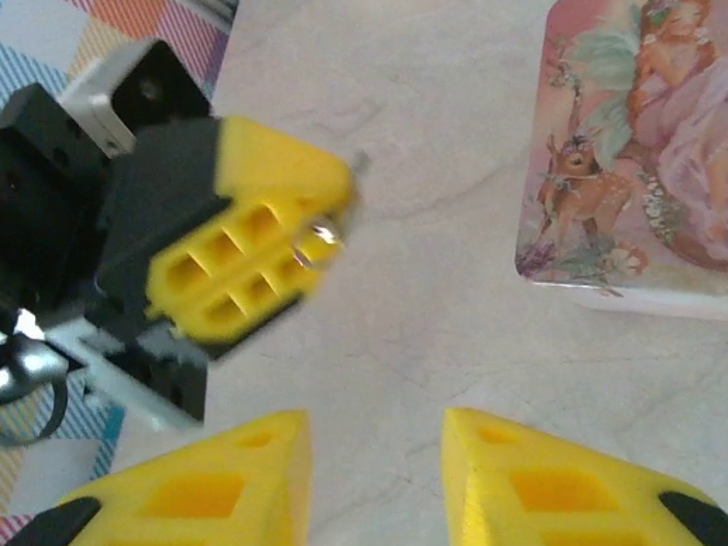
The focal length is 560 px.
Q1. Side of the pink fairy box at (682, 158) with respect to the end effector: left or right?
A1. Right

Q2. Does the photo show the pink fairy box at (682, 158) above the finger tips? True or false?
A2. True

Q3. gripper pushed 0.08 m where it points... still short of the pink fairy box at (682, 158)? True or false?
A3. True

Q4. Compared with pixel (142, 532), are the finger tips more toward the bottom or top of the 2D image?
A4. Top

